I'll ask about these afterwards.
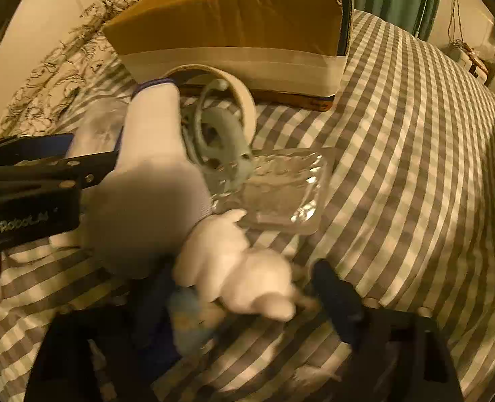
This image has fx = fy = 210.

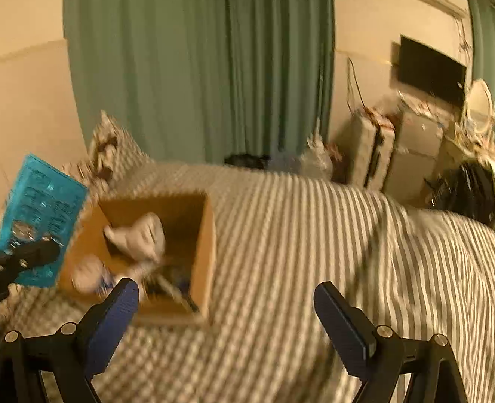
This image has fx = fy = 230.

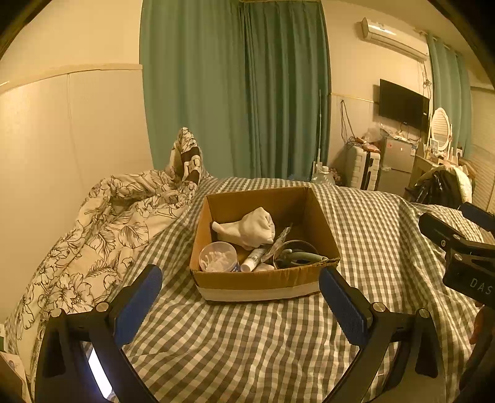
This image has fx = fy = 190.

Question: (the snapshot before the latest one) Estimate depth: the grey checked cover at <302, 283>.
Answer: 35.0 cm.

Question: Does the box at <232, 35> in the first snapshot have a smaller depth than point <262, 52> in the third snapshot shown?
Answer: Yes.

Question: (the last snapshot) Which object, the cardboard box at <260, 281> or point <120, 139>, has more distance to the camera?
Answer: Point <120, 139>.

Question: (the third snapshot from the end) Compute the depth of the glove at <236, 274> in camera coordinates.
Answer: 9.2 cm.

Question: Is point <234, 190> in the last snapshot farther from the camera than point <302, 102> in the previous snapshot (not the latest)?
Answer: No.

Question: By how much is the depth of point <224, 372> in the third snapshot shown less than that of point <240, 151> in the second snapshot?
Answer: 218.2 cm.

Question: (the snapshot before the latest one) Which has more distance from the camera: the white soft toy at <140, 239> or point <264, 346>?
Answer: The white soft toy at <140, 239>.

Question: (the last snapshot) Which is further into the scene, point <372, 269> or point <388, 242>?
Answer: Point <388, 242>.

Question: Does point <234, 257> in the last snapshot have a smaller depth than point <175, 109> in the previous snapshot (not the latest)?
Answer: Yes.

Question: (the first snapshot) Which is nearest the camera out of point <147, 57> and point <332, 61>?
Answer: Point <332, 61>.

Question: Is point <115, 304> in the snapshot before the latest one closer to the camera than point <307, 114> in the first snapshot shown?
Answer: Yes.

